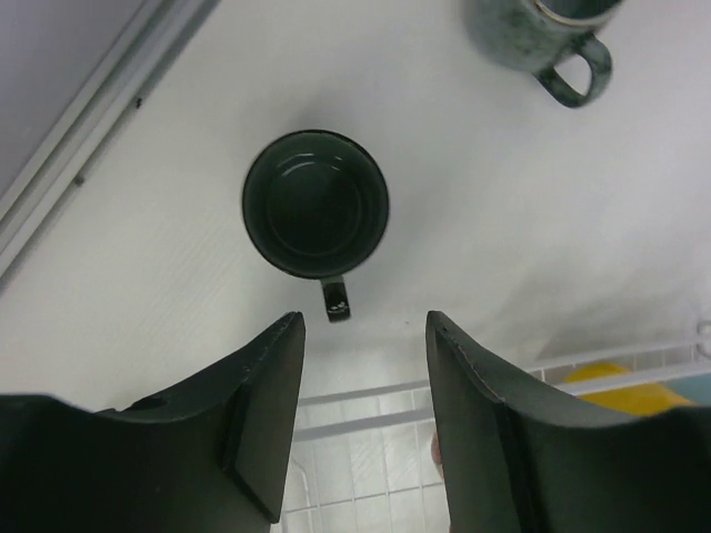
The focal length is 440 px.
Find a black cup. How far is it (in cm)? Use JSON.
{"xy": [314, 194], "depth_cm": 34.2}
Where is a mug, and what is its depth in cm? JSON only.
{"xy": [527, 36], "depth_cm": 28.8}
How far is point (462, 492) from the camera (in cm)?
9.5
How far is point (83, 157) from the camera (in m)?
0.331
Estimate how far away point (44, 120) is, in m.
0.328
